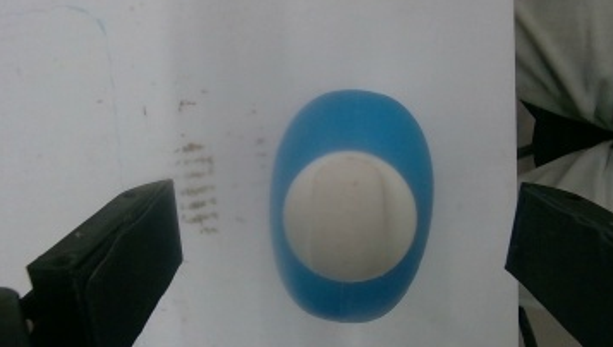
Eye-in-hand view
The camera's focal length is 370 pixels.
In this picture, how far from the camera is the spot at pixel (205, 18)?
It's about 27.7 centimeters away.
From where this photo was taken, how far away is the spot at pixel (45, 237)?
31.4 centimeters.
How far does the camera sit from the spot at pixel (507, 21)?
Depth: 25.3 centimeters.
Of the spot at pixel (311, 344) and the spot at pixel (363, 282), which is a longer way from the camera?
The spot at pixel (311, 344) lies farther out.
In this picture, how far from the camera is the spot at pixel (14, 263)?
About 32.0 centimeters.
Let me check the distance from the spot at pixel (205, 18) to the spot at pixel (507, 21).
About 21.5 centimeters.
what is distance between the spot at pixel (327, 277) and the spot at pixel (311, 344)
I get 22.8 centimeters.
